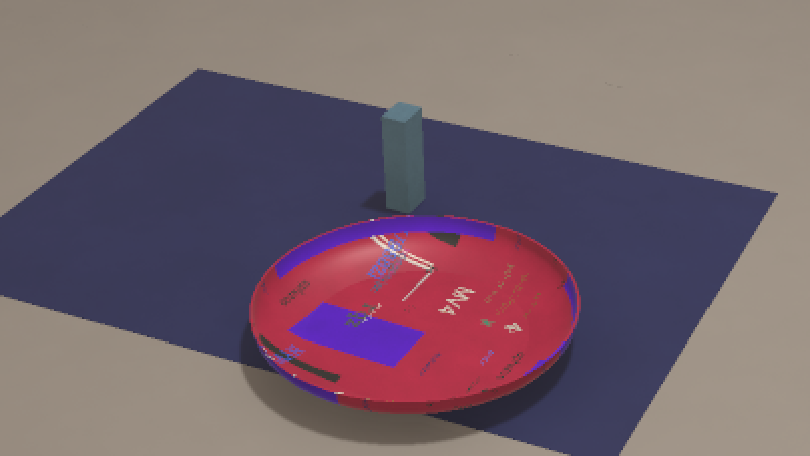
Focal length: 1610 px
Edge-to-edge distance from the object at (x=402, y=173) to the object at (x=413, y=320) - 41 mm
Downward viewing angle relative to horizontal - 32 deg
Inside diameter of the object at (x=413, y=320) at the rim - 182 mm
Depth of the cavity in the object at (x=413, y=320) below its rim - 22 mm
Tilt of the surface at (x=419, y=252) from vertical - 65 deg
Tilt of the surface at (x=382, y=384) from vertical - 90 deg
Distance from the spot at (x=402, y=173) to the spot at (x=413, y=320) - 125 mm
